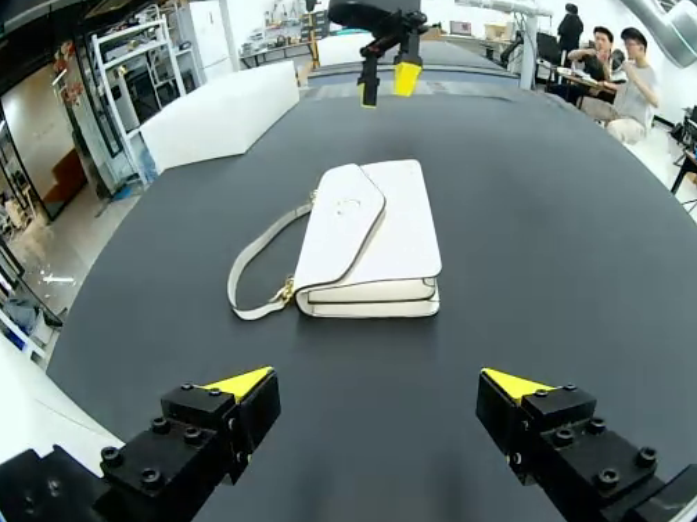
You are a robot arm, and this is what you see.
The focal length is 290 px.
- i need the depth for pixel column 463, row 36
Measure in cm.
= 351.4
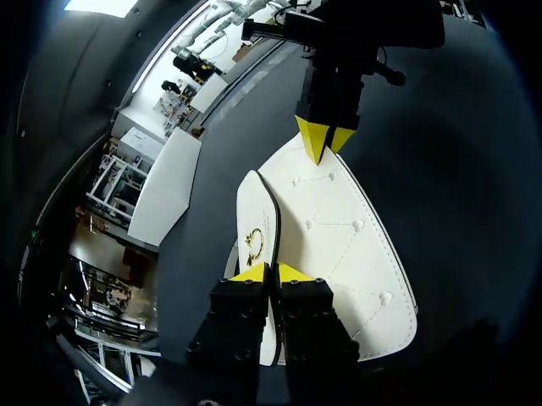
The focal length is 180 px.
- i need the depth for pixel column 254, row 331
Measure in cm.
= 5.8
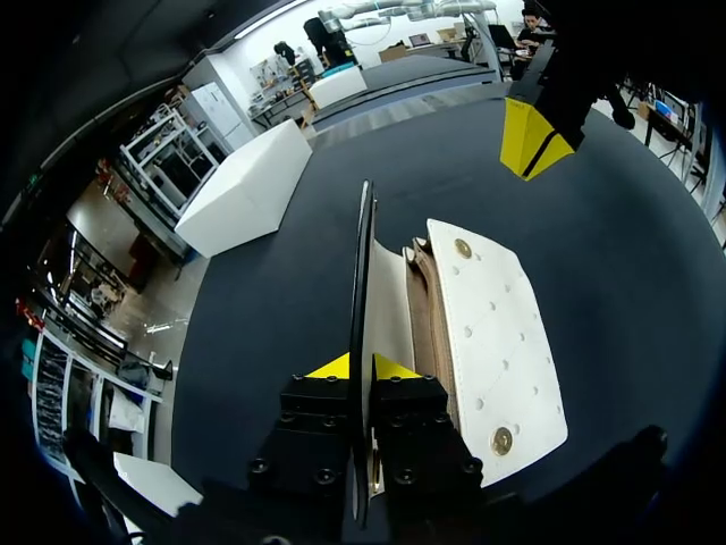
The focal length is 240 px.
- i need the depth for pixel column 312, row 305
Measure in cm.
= 35.5
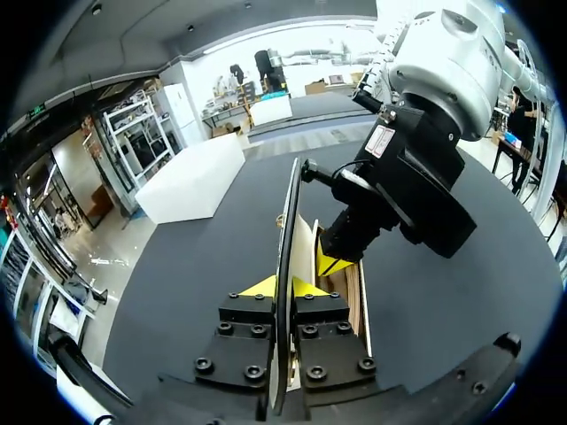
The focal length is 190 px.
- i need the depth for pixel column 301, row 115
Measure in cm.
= 136.0
